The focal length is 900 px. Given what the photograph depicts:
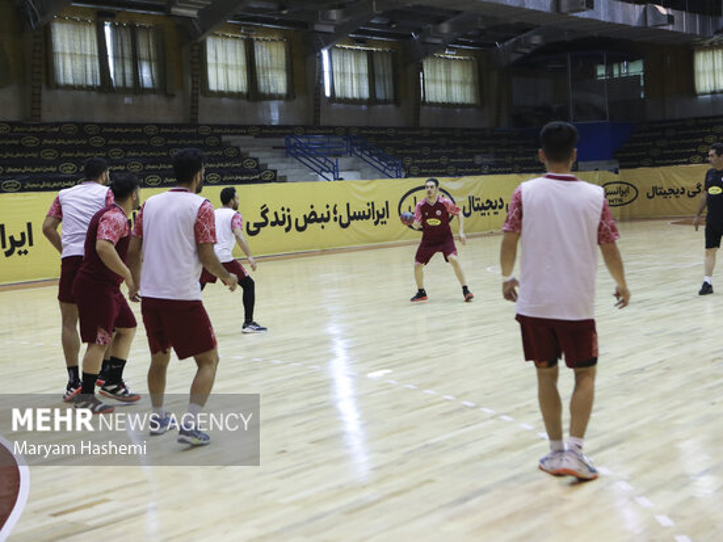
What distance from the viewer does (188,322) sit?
5148mm

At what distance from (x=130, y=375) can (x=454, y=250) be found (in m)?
5.70

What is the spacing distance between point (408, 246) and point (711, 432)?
62.8 feet

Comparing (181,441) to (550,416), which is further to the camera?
(181,441)

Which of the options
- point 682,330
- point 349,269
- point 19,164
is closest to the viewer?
point 682,330

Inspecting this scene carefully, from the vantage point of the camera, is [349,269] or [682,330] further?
[349,269]

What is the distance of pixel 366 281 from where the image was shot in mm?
15016

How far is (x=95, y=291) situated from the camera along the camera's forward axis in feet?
20.2

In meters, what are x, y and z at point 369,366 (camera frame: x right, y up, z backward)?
(0.07, -0.79, -7.46)

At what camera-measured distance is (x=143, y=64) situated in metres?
26.3

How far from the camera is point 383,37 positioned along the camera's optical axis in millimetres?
32554

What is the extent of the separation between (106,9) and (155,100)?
286 cm

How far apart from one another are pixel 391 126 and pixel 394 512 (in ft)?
97.0

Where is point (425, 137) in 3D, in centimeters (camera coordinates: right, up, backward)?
(233, 485, -3269)

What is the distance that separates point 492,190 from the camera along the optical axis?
1104 inches

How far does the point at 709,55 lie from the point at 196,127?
71.4 ft

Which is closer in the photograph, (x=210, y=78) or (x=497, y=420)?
(x=497, y=420)

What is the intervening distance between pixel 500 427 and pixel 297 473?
4.37ft

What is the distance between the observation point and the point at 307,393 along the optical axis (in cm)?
658

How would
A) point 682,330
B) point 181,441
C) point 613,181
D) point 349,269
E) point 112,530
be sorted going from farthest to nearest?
point 613,181, point 349,269, point 682,330, point 181,441, point 112,530

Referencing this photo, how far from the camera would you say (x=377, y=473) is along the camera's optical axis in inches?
179

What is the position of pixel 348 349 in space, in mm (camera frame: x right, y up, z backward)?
(-121, -731, -8386)

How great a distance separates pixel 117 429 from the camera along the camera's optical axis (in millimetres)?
5818
